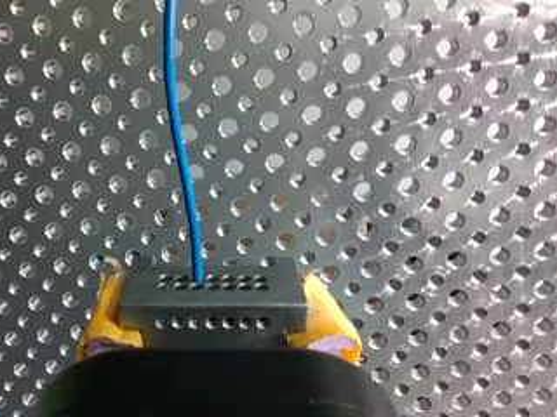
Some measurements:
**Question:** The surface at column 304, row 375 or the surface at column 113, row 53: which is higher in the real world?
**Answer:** It's the surface at column 304, row 375.

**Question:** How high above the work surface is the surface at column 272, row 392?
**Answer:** Its height is 19 cm.

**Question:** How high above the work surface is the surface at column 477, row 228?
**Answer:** Its height is 0 cm.

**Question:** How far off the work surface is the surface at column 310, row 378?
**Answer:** Its height is 18 cm.

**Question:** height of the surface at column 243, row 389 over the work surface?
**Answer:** It's 19 cm up.

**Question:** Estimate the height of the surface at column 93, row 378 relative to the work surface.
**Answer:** It's 19 cm up.

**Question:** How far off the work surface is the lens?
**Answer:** The camera is at 25 cm.

